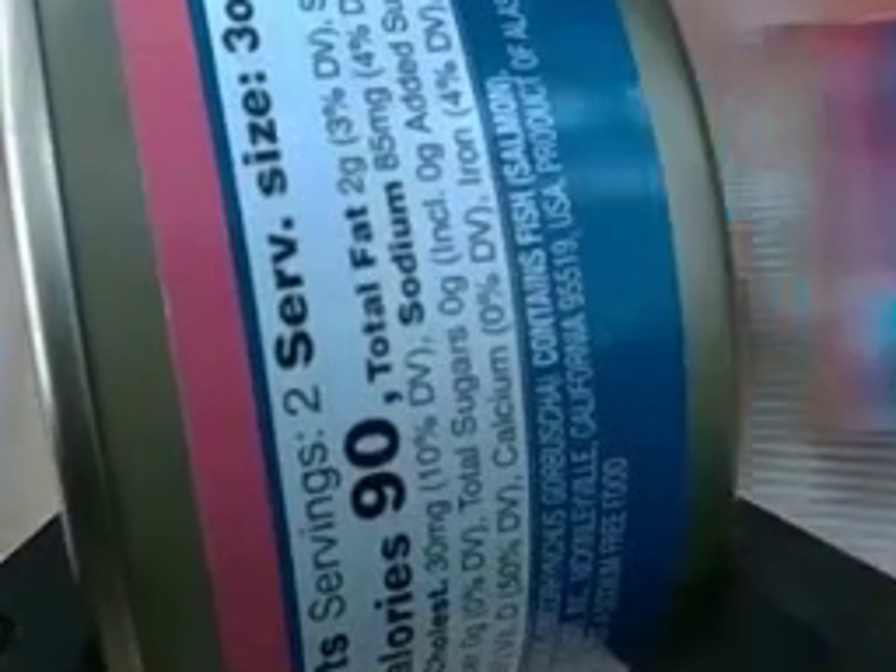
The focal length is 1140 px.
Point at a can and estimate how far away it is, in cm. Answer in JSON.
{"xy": [358, 292], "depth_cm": 6.9}
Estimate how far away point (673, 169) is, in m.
0.07
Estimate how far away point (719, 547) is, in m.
0.08
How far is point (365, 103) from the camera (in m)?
0.07
